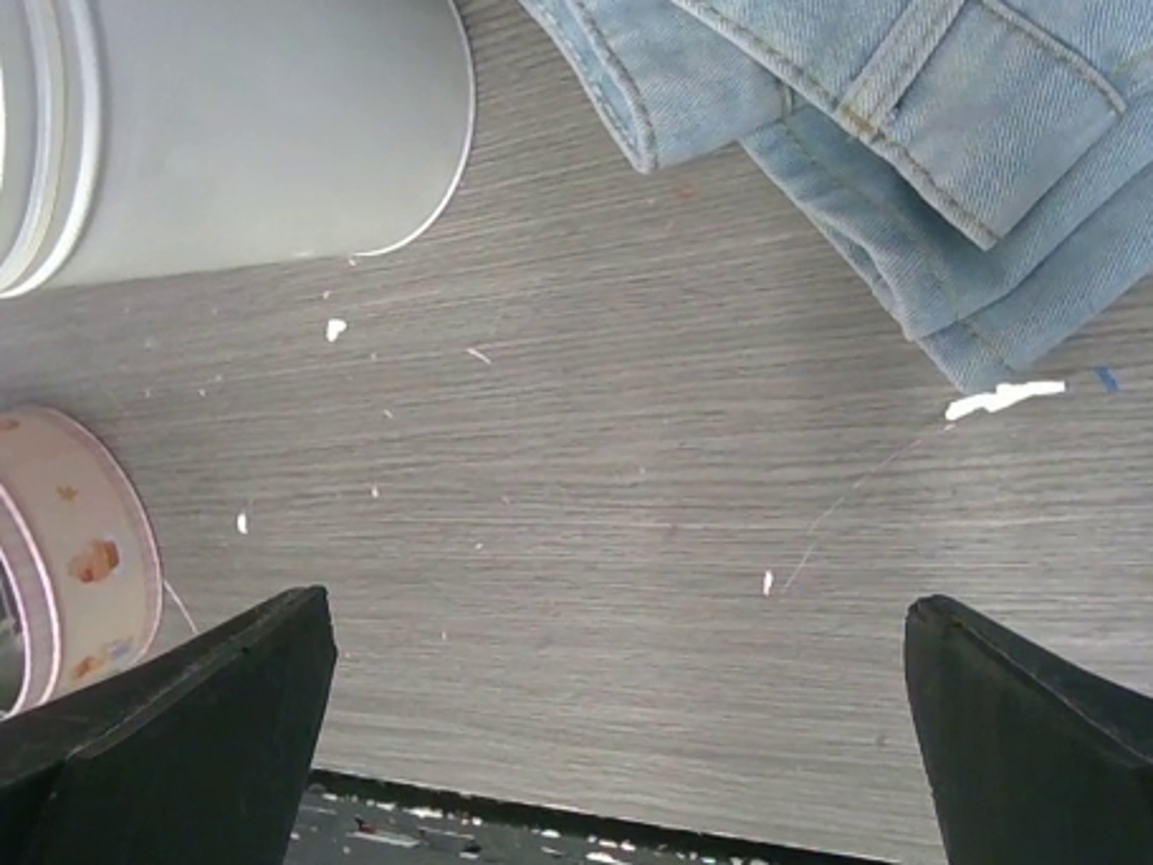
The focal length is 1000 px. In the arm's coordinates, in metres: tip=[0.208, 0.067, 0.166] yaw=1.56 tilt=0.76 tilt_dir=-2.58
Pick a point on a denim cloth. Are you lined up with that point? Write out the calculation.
Denim cloth: at (1015, 82)
Going straight down, the gripper lands at: (873, 428)
Error right in the picture ≈ 0.036 m
Error up in the picture ≈ 0.086 m
Picture right, in the arm's axes = (cos(yaw), sin(yaw)) = (cos(1.56), sin(1.56)) = (0.011, 1.000)
Picture up, in the arm's axes = (-sin(yaw), cos(yaw)) = (-1.000, 0.011)
Move = error right × picture right + error up × picture up = 0.036 × (0.011, 1.000) + 0.086 × (-1.000, 0.011) = (-0.086, 0.037) m
Target = tip + move = (0.208, 0.067) + (-0.086, 0.037) = (0.122, 0.104) m
Length of the move = √((-0.086)² + 0.037²) = 0.094 m
Lined up (within 0.02 m)? 0.094 ≥ 0.02, so no
